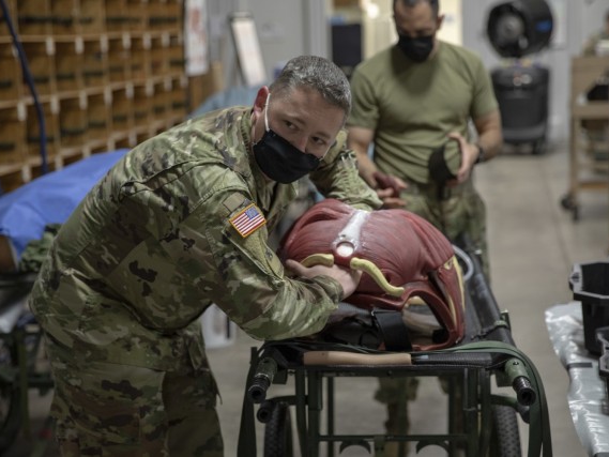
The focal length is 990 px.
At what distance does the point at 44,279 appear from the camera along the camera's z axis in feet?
7.39

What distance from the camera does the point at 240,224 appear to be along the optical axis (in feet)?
6.12

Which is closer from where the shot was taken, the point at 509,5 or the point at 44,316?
the point at 44,316

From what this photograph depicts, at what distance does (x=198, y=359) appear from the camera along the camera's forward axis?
2.39 metres

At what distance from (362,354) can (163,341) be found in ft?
1.62

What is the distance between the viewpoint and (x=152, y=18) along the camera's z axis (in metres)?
7.89

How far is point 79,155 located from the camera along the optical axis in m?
6.53

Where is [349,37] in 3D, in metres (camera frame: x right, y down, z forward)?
(0.47, -2.01, 10.40)

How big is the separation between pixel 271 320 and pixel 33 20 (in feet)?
14.4

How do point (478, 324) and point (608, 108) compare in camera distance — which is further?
point (608, 108)

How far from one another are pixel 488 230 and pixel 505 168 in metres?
2.73

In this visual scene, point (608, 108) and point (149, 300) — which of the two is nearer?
point (149, 300)

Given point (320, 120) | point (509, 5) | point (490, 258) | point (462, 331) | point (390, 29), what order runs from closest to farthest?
point (320, 120) → point (462, 331) → point (490, 258) → point (509, 5) → point (390, 29)

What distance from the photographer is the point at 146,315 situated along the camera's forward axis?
2.21m

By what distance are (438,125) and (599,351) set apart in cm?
131

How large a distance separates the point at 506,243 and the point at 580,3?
4955mm

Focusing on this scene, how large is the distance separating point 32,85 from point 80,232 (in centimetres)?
235

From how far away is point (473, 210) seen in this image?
3.49 meters

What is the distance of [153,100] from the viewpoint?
318 inches

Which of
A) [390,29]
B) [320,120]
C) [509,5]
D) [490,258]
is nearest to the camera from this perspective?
[320,120]

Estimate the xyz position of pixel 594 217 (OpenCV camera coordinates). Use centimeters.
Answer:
(226, -8, 768)

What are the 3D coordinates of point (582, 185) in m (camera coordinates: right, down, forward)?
(2.17, -0.33, 7.66)

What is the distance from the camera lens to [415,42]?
333cm
